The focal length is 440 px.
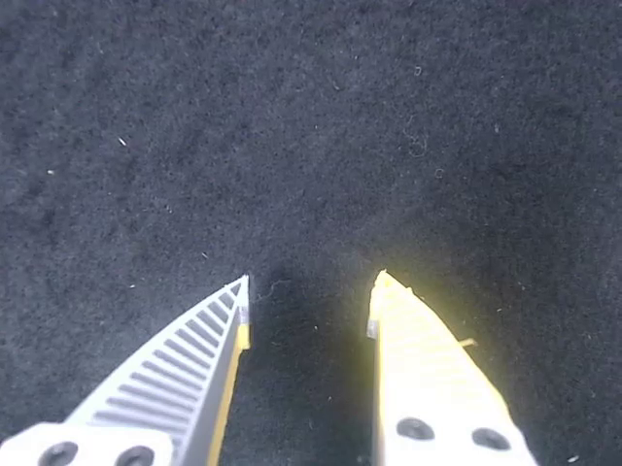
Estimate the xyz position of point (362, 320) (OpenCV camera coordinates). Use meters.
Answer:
(0.019, 0.029, 0.136)

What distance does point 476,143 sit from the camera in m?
0.138

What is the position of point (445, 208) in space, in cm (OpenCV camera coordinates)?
(4.5, -0.6, 13.8)

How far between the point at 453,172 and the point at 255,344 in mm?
81

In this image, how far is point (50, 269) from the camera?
0.424 ft

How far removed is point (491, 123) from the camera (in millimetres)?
139

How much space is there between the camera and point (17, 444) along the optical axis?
0.066 metres

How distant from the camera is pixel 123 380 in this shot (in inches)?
3.36

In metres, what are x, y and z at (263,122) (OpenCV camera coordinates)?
(-0.011, -0.032, 0.133)

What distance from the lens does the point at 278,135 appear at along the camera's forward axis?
13.3cm

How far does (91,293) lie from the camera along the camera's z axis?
130 mm

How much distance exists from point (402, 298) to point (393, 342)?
0.018 m

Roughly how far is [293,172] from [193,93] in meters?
0.038

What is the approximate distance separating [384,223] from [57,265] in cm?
9.8

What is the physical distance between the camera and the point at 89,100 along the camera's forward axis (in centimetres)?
12.9

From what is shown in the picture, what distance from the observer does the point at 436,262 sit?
0.138m

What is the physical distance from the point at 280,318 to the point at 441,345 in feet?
0.173

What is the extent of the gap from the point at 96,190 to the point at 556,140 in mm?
142
